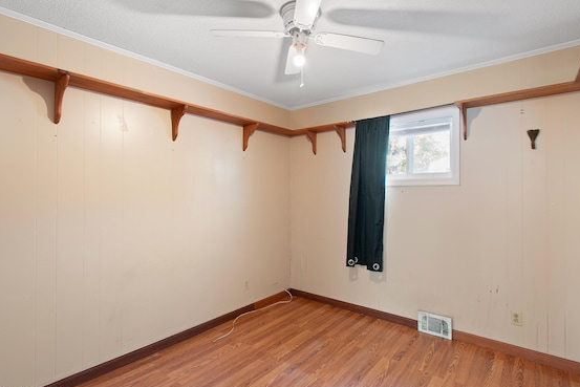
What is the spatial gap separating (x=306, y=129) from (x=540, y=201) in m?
2.35

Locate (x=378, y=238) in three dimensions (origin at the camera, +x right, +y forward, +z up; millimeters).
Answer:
(928, 3031, -472)

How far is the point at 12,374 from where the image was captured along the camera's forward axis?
188 centimetres

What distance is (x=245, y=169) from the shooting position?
3345mm

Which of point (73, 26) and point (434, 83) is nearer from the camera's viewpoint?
point (73, 26)

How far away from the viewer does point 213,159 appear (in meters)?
3.02

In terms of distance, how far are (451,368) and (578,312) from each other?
101 cm

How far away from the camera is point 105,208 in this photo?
2.28 metres

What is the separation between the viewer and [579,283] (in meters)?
2.09

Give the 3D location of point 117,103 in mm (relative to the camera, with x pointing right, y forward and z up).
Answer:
(-1351, 2332, 712)

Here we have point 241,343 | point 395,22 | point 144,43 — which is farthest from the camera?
point 241,343

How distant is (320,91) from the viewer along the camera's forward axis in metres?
3.27

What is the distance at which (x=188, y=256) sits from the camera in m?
2.80

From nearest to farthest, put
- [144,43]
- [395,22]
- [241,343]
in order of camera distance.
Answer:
[395,22] → [144,43] → [241,343]

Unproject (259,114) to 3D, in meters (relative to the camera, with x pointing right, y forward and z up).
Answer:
(-0.36, 3.49, 0.94)

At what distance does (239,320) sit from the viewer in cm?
313

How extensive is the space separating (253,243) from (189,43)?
2.13m

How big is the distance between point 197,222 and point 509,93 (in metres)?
2.91

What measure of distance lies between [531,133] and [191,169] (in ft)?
9.66

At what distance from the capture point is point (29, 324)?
1946 mm

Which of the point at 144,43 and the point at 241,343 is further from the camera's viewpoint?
the point at 241,343

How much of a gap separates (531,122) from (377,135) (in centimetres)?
128

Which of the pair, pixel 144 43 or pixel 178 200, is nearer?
pixel 144 43
